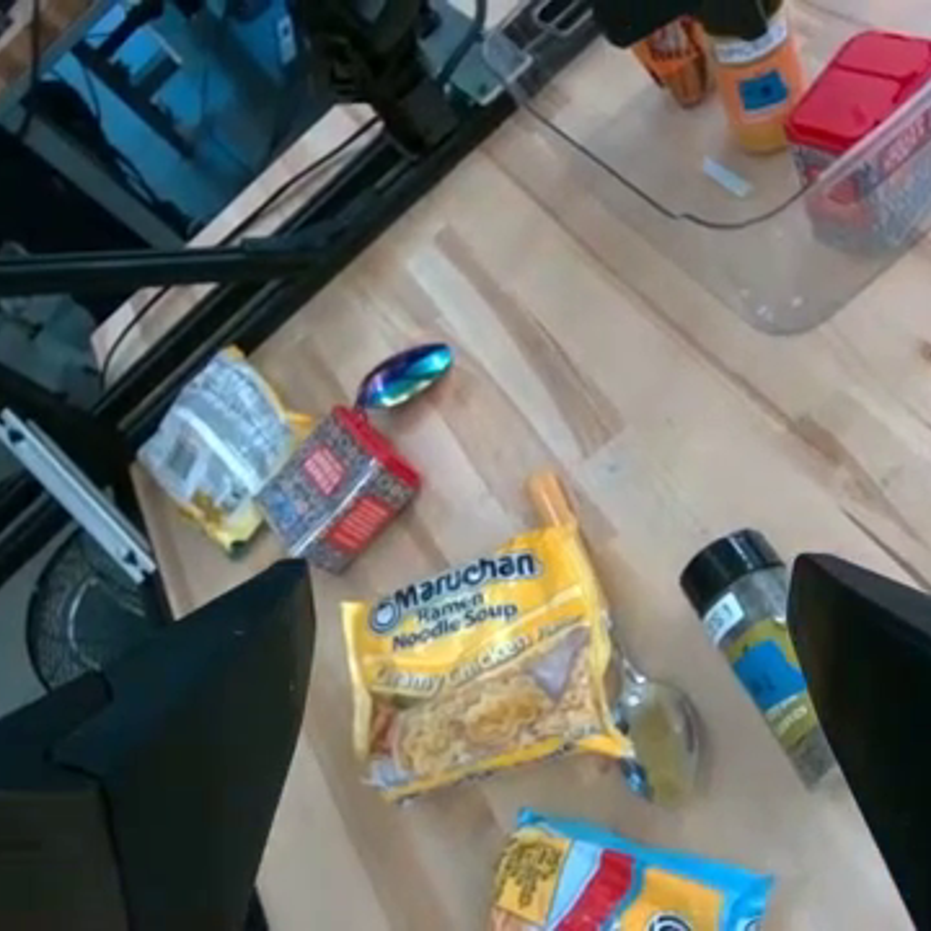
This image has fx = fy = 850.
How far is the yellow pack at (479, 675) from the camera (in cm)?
42.3
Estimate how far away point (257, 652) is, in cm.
8.5
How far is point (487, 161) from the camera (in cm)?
62.4
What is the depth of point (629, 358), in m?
0.49
